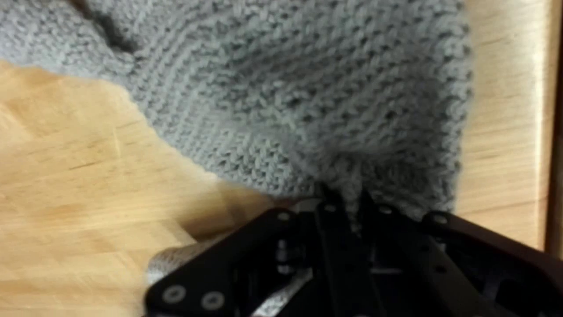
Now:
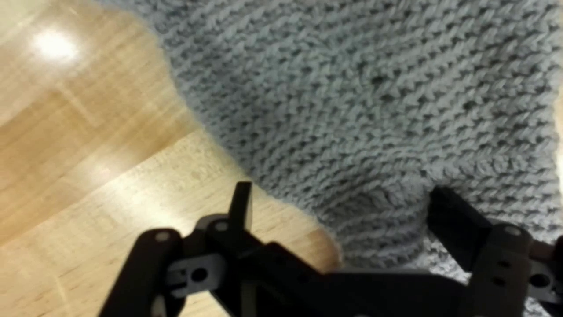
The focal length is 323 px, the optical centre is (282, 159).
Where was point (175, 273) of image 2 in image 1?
on the gripper
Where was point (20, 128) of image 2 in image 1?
out of view
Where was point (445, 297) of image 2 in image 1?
on the gripper
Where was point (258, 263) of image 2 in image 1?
on the gripper
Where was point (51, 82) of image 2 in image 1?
out of view
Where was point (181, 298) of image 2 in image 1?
on the gripper
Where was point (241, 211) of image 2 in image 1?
on the gripper
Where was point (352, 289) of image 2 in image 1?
on the gripper
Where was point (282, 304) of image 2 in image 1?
on the gripper
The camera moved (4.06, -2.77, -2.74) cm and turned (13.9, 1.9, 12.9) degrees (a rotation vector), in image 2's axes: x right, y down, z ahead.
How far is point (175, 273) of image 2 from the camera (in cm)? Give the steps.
Match in image 1: it moves with the camera, so can't triangulate
Depth by eye ≈ 10.4 cm
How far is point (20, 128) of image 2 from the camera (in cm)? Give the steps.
Match in image 1: out of view, so can't triangulate
Depth by eye ≈ 16.5 cm
